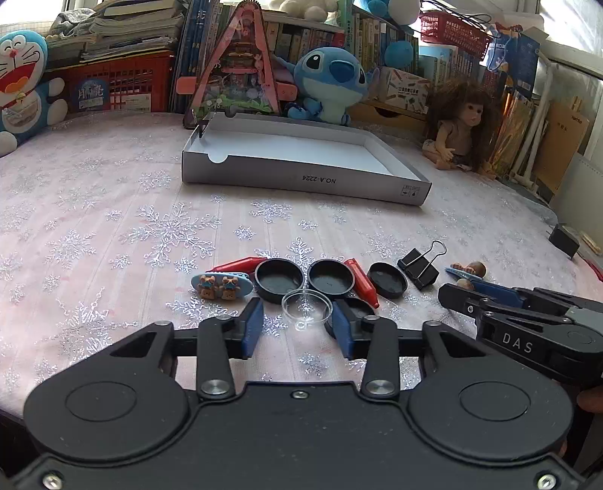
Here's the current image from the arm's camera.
Operator: Let me know the depth of the spot at [519, 215]. Reply in plain English.
Robot: The picture puts the spot at [519, 215] at a depth of 43.5 cm.
Operator: How far apart are the white box at [302, 166] and the spot at [302, 65] in real space, point to point? Reply in plain English.
Robot: The 3D distance between the white box at [302, 166] and the spot at [302, 65] comes to 29.5 cm.
Operator: Where in the image do you see a snowflake cloth, and how far from the camera (in cm)?
Robot: [113, 211], 21.4 cm
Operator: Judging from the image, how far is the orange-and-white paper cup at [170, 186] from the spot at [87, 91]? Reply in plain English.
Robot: I don't see the orange-and-white paper cup anywhere in the frame.
